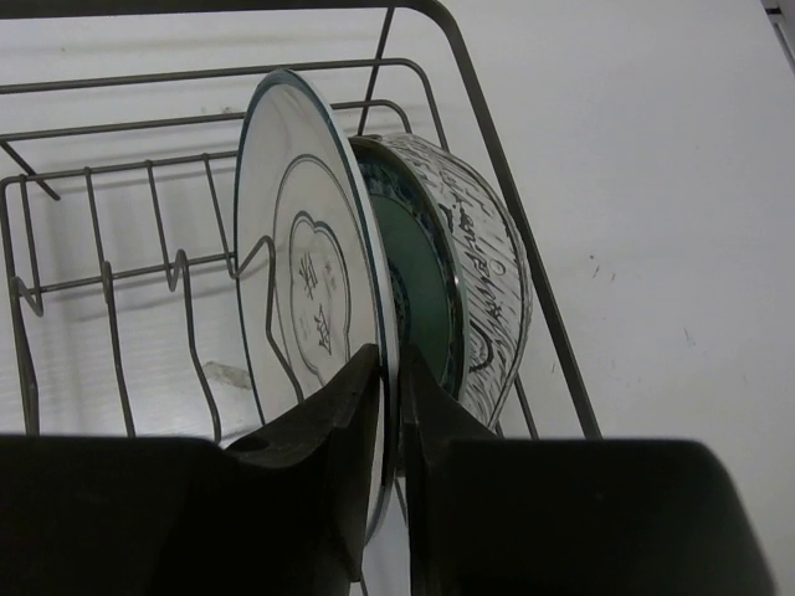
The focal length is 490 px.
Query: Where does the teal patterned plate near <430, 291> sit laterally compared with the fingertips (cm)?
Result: right 1.3
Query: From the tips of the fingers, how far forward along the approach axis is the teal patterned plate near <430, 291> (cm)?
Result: 3.0
